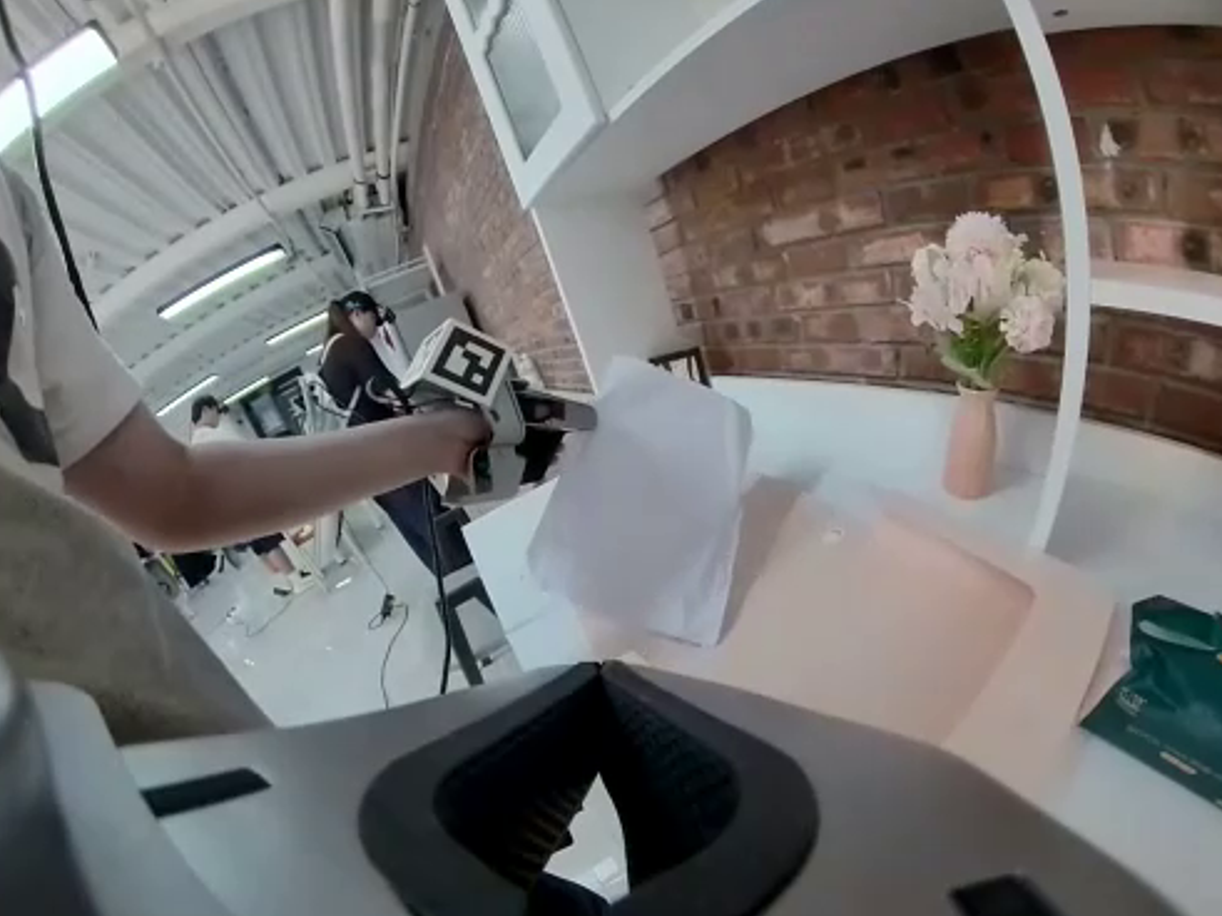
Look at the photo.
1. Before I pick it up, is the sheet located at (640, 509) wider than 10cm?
yes
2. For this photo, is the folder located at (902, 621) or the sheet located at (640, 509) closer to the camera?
The folder.
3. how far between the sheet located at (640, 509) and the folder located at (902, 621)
I get 26.3cm.
